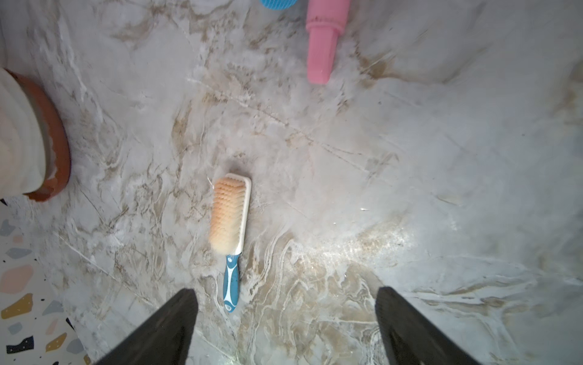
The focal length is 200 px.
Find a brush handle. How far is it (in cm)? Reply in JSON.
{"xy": [231, 270], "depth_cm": 26.9}
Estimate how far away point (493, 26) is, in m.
0.14
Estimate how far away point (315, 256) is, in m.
0.23
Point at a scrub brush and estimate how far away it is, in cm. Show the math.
Location: (233, 186)
Endpoints: (209, 240), (242, 244)
Apparent span = √((242 - 209)² + (244 - 240)²) = 33 px
Actual span ≈ 3.8 cm
Depth = focal length · actual span / apparent span = 200 · 3.8 / 33 = 23.0 cm
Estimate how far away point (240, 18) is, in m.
0.20
